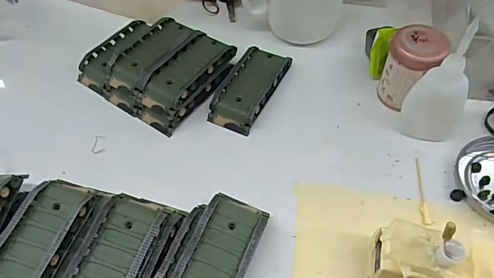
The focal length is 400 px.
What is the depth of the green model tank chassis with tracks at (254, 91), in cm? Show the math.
Endpoints: (269, 52), (223, 127)
Physical span ≈ 8.4 cm
Span in the image = sqrt((269 - 223)^2 + (127 - 52)^2) = 88 px
Distance = focal length * physical span / span in the image = 400 * 8.4 / 88 = 38.2 cm
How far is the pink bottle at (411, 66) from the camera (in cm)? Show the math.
Endpoints: (442, 31), (380, 101)
Physical span ≈ 8.1 cm
Span in the image = sqrt((442 - 380)^2 + (101 - 31)^2) = 94 px
Distance = focal length * physical span / span in the image = 400 * 8.1 / 94 = 34.5 cm
